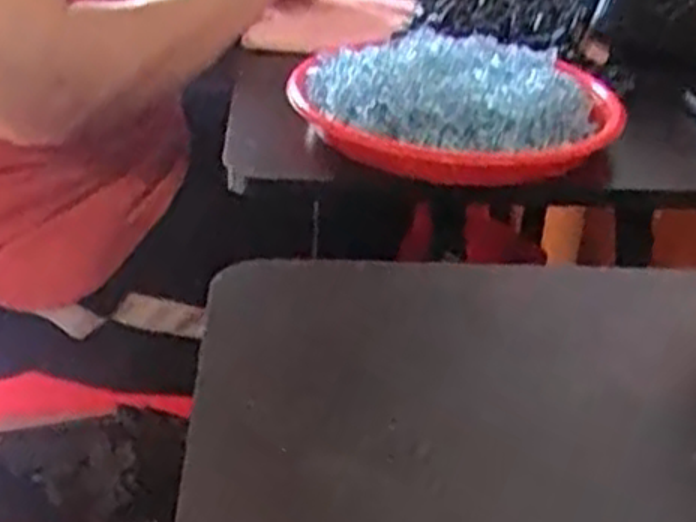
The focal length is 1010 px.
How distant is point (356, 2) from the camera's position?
1043 mm

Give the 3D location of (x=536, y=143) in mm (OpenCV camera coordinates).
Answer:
(127, -79, 672)

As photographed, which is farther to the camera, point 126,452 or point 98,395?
point 98,395

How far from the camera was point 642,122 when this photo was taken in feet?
2.770

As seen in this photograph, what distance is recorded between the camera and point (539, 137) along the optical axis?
0.671 metres

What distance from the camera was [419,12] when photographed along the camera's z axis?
992 millimetres

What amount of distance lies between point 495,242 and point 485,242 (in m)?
0.014

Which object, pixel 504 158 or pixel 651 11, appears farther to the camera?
pixel 651 11

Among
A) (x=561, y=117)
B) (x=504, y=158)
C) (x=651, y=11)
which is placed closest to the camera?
(x=504, y=158)

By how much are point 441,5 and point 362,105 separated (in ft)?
1.064

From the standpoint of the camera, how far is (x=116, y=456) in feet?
2.569

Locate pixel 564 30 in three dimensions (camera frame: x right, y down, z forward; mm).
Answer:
(198, -211, 911)

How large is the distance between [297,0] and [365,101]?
1.120 ft

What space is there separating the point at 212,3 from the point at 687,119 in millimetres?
425

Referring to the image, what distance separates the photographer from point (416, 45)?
0.771 meters

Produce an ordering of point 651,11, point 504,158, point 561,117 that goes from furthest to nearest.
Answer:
point 651,11 > point 561,117 > point 504,158

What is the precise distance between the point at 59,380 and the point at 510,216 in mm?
507

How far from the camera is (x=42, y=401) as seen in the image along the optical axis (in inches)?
39.42

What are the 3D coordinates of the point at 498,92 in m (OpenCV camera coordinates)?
(0.108, -0.121, 0.717)

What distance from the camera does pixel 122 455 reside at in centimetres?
78.1

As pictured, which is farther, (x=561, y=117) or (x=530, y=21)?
(x=530, y=21)

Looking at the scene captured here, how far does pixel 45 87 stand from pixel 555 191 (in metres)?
0.379

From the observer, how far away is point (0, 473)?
79.8 cm
